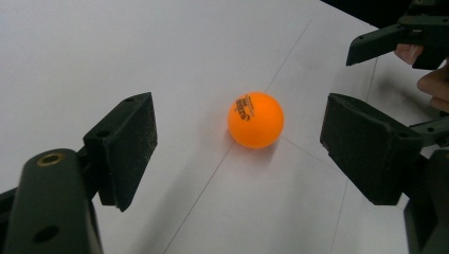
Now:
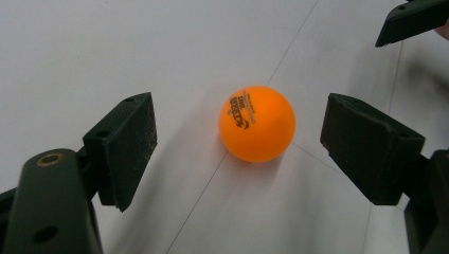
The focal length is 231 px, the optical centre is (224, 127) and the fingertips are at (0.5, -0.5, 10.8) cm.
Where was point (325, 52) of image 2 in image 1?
[311, 70]
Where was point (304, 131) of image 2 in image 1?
[293, 129]
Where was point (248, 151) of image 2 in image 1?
[249, 138]
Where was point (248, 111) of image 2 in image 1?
[249, 107]
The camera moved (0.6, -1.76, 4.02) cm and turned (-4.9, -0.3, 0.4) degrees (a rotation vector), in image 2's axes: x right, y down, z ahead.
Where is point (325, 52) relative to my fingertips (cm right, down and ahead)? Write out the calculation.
Match in image 1: (311, 70)
Lens distortion: small
Corrected for the turn = (311, 70) rotated by (4.9, 0.3, -0.4) degrees = (314, 48)
Disparity in x = 314 − 325 = -11 px
Pixels from centre = 314 − 224 = 90 px
Depth = (focal length × move right − pixels from centre × move ahead) / disparity = (231 × 0.6 − 90 × 4.02) / (-11) = (138.6 − 361.8) / (-11) = -223.2 / (-11) = 20.3 cm
Right of the camera = (x − centre x) × depth / focal length = (325 − 224) × 20.3 / 231 = 8.9 cm
Down from the camera = (y − centre y) × depth / focal length = (52 − 127) × 20.3 / 231 = -6.6 cm
Offset = (right, down, depth) − fingertips = (8.9, -6.6, 20.3) − (0.5, -0.5, 10.8) = (8.4, -6.1, 9.5) cm
Between the fingers? no
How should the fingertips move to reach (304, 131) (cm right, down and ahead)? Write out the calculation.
Match in image 1: (293, 129)
Lens distortion: small
Corrected for the turn = (293, 129) rotated by (4.9, 0.3, -0.4) degrees = (294, 109)
Disparity in y = 109 − 131 = -22 px
Pixels from centre = 109 − 127 = -18 px
Depth = (focal length × move down − pixels from centre × move ahead) / disparity = (231 × (-1.76) − (-18) × 4.02) / (-22) = (-406.56 − (-72.36)) / (-22) = -334.2 / (-22) = 15.2 cm
Right of the camera = (x − centre x) × depth / focal length = (304 − 224) × 15.2 / 231 = 5.3 cm
Down from the camera = (y − centre y) × depth / focal length = (131 − 127) × 15.2 / 231 = 0.3 cm
Offset = (right, down, depth) − fingertips = (5.3, 0.3, 15.2) − (0.5, -0.5, 10.8) = (4.8, 0.8, 4.4) cm
Between the fingers? no
